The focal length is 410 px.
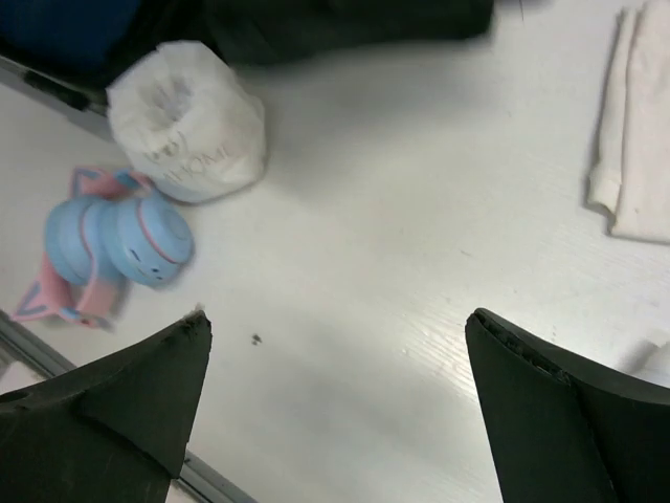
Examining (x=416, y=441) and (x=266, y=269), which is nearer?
(x=416, y=441)

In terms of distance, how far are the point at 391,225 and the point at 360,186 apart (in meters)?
0.052

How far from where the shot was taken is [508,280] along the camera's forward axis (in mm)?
352

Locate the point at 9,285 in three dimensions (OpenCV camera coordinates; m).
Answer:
(-0.375, 0.035, 0.463)

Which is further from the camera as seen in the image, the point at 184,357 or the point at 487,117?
the point at 487,117

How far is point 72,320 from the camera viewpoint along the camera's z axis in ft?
1.203

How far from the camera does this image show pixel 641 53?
15.20 inches

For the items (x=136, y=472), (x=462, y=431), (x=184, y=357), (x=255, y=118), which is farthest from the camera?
(x=255, y=118)

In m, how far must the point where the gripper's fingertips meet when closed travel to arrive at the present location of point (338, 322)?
0.227

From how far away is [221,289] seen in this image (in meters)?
0.406

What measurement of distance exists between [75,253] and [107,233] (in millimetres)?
44

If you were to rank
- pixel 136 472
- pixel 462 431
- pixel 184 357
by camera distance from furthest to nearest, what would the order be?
pixel 462 431, pixel 184 357, pixel 136 472

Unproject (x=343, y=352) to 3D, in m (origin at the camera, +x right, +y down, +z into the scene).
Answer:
(0.003, 0.087, 0.364)

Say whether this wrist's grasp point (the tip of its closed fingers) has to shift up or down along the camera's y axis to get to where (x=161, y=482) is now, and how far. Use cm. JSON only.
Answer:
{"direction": "down", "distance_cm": 3.7}

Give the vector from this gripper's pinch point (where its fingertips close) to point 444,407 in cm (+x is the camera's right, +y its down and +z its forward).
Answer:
(8.7, 10.2, 18.7)

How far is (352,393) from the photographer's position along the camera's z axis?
0.354 metres

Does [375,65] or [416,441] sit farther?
[375,65]

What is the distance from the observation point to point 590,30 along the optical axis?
0.405 meters

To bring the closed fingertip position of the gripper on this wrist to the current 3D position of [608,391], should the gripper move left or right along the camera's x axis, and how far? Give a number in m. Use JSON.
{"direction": "right", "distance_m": 0.051}

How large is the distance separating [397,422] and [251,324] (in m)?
0.158

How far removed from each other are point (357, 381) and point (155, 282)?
204 mm

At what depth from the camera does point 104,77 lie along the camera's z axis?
0.379m

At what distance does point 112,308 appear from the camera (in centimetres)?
42.6

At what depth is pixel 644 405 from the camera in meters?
0.062

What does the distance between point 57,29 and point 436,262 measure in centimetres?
41.9

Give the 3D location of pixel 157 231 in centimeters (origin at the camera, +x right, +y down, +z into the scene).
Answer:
(-16.1, -2.1, 36.2)

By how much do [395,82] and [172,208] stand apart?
26.2cm
